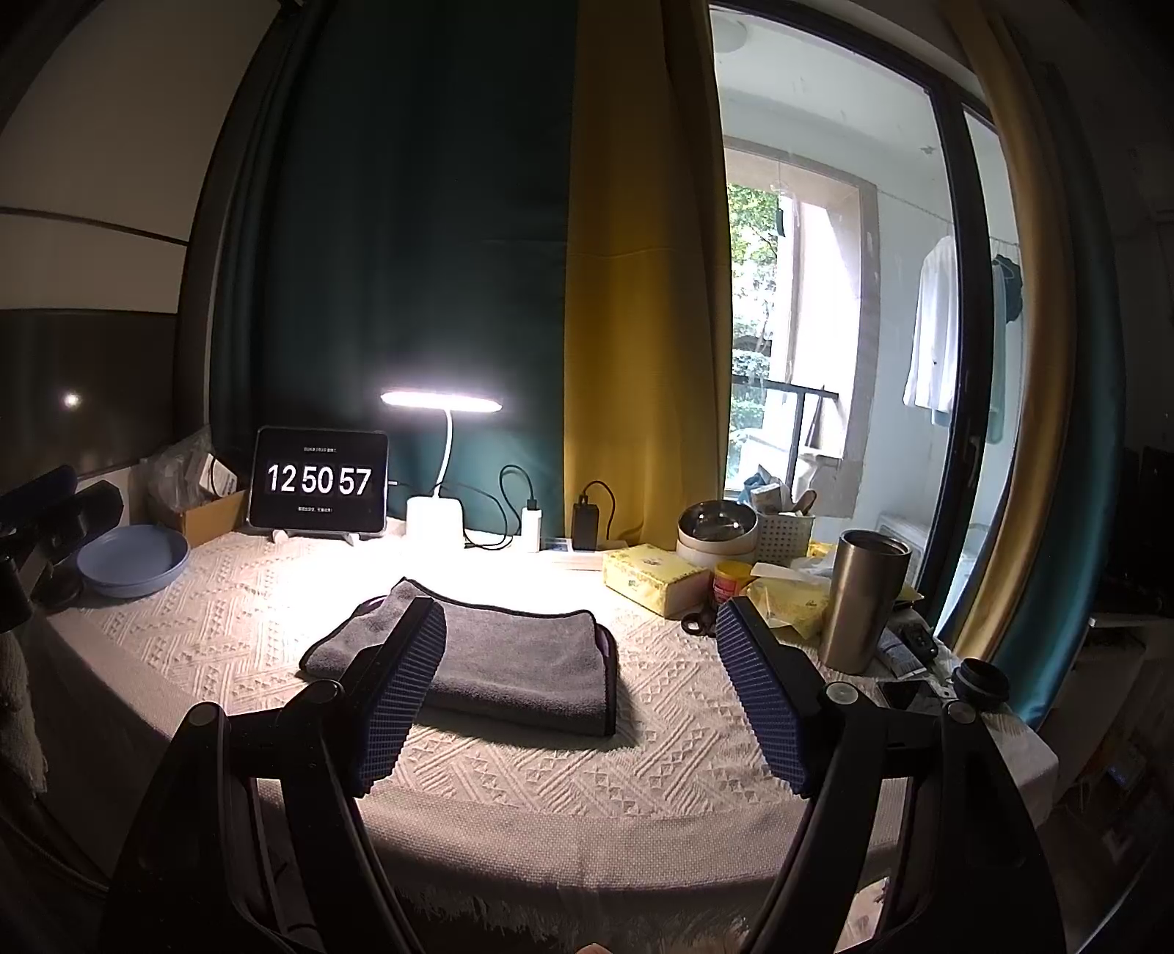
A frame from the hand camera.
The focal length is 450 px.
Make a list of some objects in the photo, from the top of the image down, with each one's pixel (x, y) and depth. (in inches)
1. yellow curtain: [648, 304]; 25.4 in
2. digital clock tablet: [306, 480]; 26.3 in
3. white desk lamp: [434, 522]; 27.6 in
4. cardboard box: [205, 522]; 21.3 in
5. black power adapter: [585, 522]; 27.6 in
6. metal bowl: [718, 527]; 26.3 in
7. white plastic basket: [783, 538]; 25.3 in
8. stainless steel tumbler: [870, 566]; 15.6 in
9. yellow tissue box: [659, 580]; 22.1 in
10. gray folded towel: [560, 672]; 16.4 in

